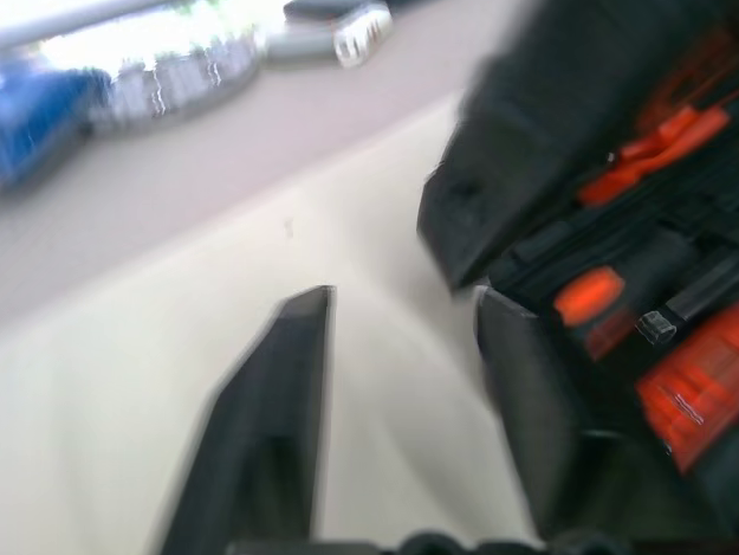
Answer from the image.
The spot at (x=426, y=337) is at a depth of 17.2 cm.
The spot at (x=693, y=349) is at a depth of 13.1 cm.
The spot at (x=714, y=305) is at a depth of 13.6 cm.
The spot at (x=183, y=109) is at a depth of 38.2 cm.
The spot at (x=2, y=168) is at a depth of 30.3 cm.
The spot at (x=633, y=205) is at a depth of 15.3 cm.
